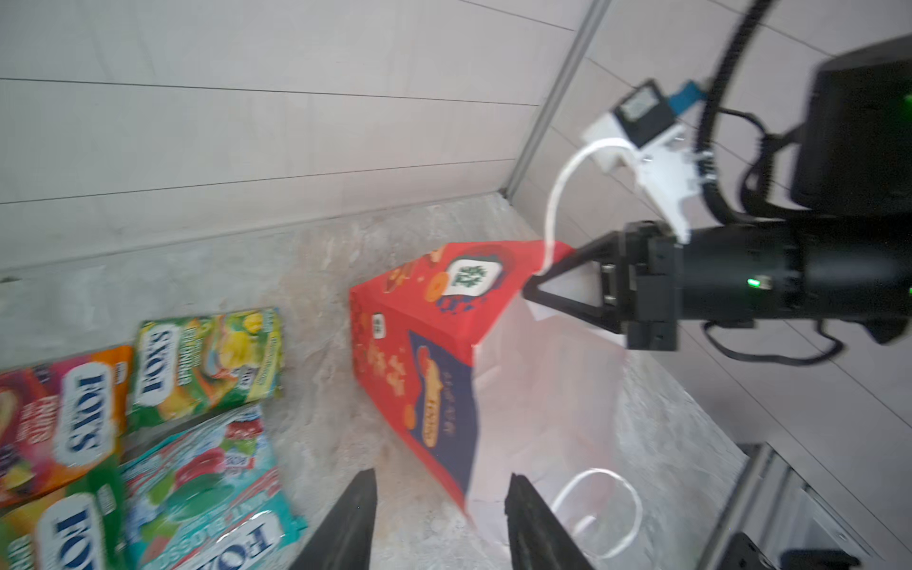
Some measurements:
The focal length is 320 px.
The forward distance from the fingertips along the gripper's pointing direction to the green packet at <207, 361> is 22.0 cm.
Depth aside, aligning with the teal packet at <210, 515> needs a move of 20.2 cm to the left and 19.3 cm down.
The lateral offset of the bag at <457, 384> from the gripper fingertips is 0.9 cm to the right.
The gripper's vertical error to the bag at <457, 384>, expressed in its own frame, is 4.8 cm down.
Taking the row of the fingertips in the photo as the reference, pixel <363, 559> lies below it.
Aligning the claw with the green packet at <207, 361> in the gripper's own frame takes 25.7 cm to the left and 12.5 cm down.
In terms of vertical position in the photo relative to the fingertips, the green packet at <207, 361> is further up.
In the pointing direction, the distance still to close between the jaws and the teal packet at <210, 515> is 10.5 cm.
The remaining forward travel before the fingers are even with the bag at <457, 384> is 9.4 cm.
